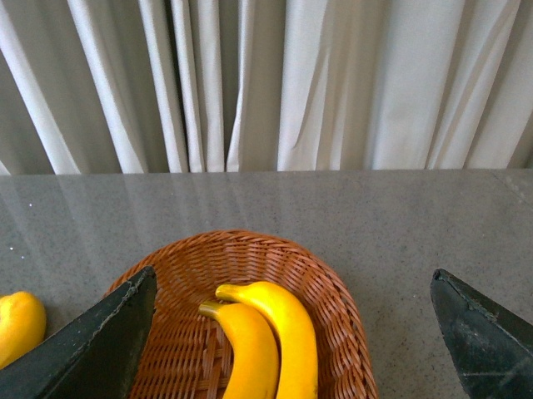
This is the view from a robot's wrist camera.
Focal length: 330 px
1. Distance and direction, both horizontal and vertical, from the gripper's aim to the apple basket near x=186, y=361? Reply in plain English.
To aim the arm at the apple basket, jog it 84 mm to the left and 213 mm down.
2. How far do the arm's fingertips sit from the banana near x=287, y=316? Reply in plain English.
The Euclidean distance from the gripper fingertips to the banana near x=287, y=316 is 219 mm.
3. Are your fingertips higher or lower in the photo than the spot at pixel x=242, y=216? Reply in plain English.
In the photo, the fingertips appear lower than the spot at pixel x=242, y=216.
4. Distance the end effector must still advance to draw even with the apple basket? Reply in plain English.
The approach depth from the fingertips to the apple basket is about 117 mm.
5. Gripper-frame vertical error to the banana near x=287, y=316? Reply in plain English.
The gripper's vertical error to the banana near x=287, y=316, expressed in its own frame, is 172 mm down.
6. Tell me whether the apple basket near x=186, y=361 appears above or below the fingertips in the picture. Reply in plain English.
In the picture, the apple basket near x=186, y=361 is below the fingertips.
